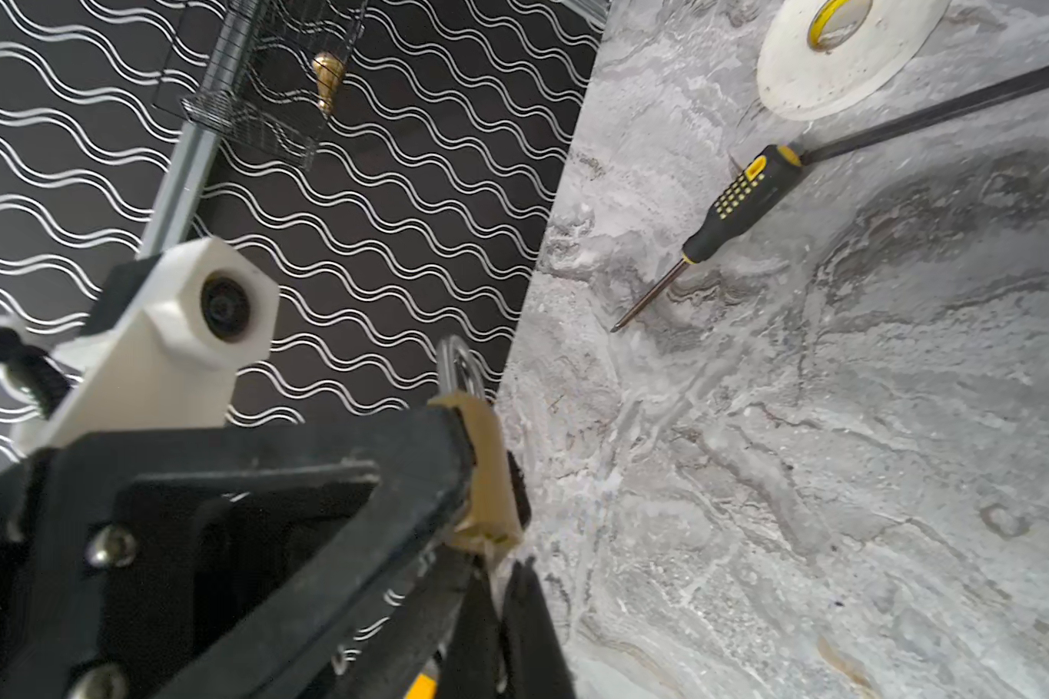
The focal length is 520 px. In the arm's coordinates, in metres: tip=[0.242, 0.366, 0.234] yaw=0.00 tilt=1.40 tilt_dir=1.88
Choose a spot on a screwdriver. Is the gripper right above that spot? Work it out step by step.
Screwdriver: at (771, 175)
Where the gripper would land: (496, 599)
Gap right in the image ≈ 0.017 m
Gap up in the image ≈ 0.247 m
Image right, in the arm's axes = (cos(yaw), sin(yaw)) = (cos(0.00), sin(0.00)) = (1.000, 0.000)
Image up, in the arm's axes = (-sin(yaw), cos(yaw)) = (0.000, 1.000)
Move = gap right × image right + gap up × image up = 0.017 × (1.000, 0.000) + 0.247 × (0.000, 1.000) = (0.017, 0.247) m
Target = tip + move = (0.242, 0.366) + (0.017, 0.247) = (0.259, 0.613) m
Length of the move = √(0.017² + 0.247²) = 0.248 m
Lined up (within 0.02 m)? 0.248 ≥ 0.02, so no
